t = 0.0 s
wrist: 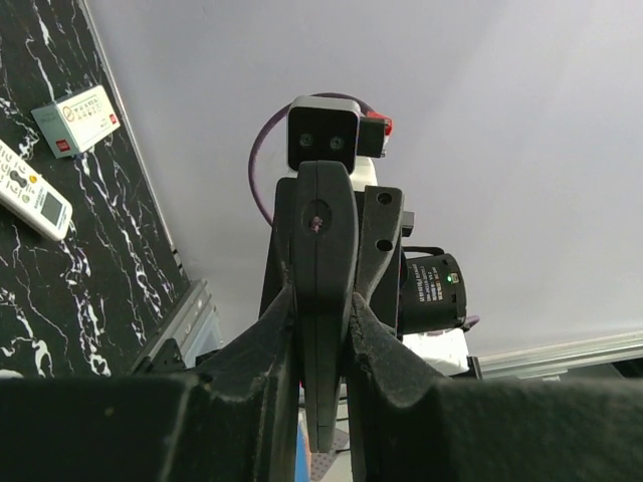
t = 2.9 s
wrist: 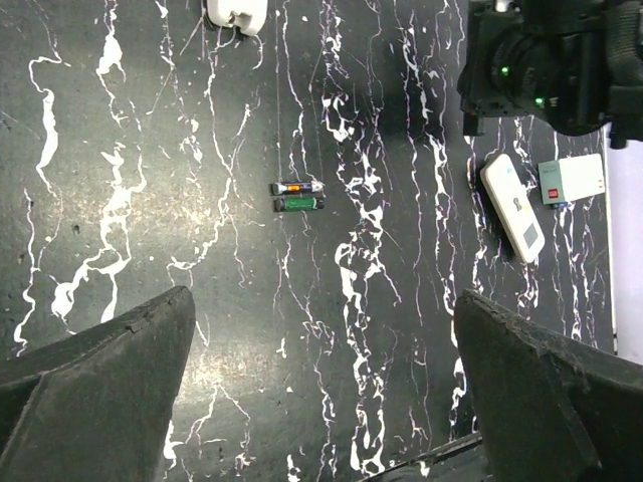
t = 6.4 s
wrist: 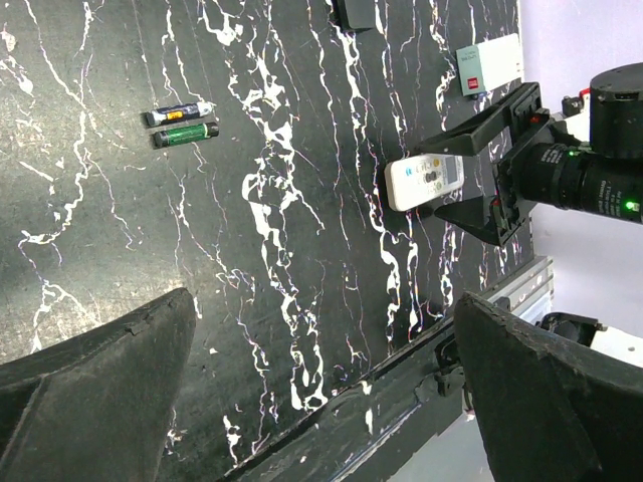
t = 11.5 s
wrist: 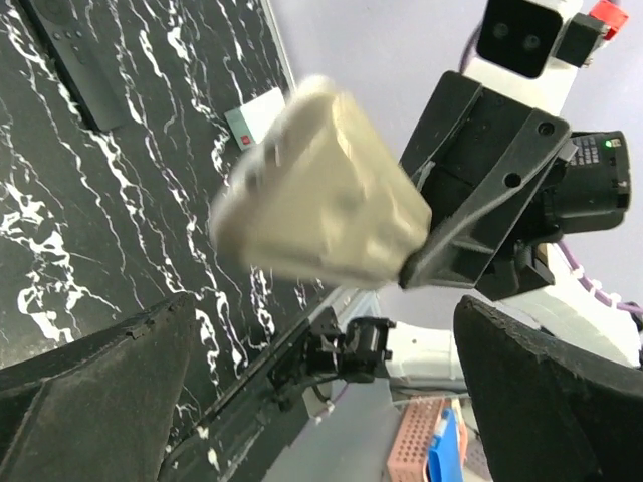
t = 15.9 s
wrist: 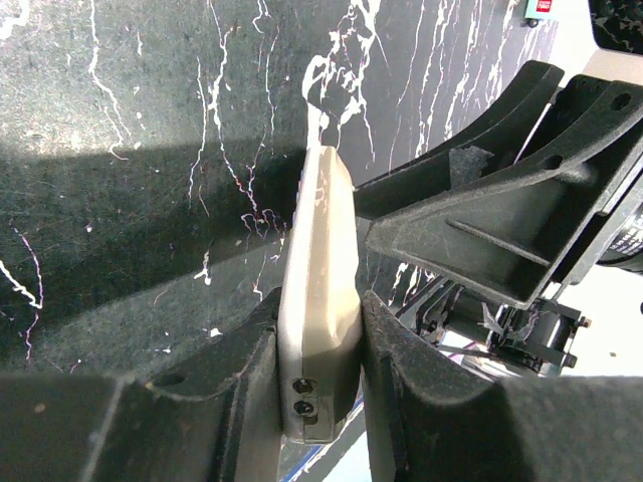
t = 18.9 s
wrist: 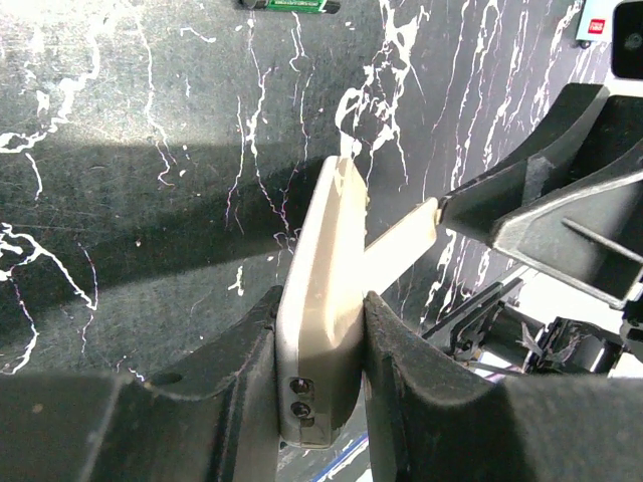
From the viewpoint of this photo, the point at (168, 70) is 14.1 centimetres away.
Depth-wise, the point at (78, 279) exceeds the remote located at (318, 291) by 3.3 centimetres.
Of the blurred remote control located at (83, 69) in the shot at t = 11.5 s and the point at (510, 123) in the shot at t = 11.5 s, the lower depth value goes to the point at (510, 123) in the shot at t = 11.5 s.
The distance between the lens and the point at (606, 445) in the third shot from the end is 6.5 centimetres.
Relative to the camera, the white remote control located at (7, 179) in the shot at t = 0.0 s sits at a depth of 39.2 centimetres.
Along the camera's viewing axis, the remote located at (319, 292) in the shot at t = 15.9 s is 10.9 centimetres out.
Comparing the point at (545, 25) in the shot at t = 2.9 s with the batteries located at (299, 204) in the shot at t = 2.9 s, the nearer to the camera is the point at (545, 25) in the shot at t = 2.9 s.
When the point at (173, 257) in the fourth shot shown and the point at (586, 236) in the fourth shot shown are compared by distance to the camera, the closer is the point at (173, 257) in the fourth shot shown.
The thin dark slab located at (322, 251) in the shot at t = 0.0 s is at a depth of 9.1 centimetres.
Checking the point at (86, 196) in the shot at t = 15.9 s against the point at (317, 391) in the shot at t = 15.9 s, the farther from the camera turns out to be the point at (86, 196) in the shot at t = 15.9 s.
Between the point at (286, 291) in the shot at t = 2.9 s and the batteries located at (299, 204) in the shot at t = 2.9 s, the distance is 7.1 centimetres.
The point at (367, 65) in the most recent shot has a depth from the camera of 21.0 centimetres.
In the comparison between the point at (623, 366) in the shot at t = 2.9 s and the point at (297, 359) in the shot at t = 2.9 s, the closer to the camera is the point at (623, 366) in the shot at t = 2.9 s.
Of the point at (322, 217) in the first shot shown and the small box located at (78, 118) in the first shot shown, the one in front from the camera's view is the point at (322, 217) in the first shot shown.
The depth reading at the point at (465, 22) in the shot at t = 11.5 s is 67.0 centimetres.
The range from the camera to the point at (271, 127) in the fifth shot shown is 18.4 centimetres.
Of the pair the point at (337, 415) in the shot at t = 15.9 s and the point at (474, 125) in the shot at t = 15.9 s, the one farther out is the point at (474, 125) in the shot at t = 15.9 s.
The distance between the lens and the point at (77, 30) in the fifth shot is 11.3 centimetres.
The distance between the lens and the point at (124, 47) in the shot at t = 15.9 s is 12.4 centimetres.
